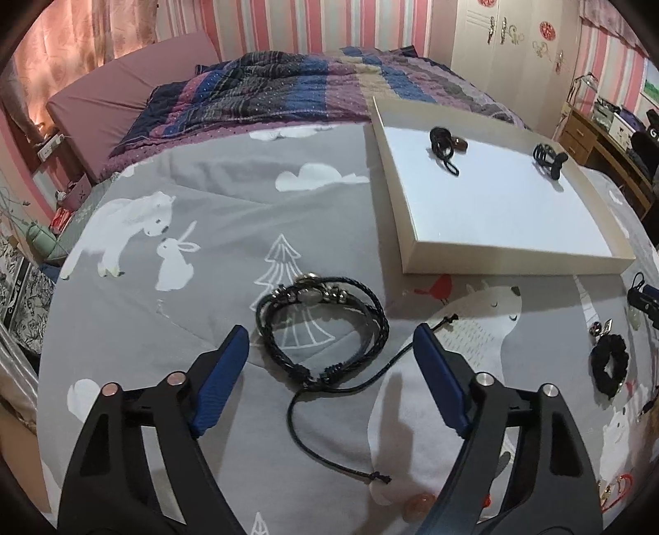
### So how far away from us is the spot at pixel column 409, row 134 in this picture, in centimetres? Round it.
About 27 centimetres

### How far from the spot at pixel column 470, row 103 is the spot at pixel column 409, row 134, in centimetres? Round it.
About 104 centimetres

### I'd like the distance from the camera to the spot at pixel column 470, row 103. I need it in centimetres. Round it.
About 89 centimetres

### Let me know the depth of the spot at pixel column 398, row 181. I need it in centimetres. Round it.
About 17 centimetres

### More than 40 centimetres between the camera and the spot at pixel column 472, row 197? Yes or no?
No

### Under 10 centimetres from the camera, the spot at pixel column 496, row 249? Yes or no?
No

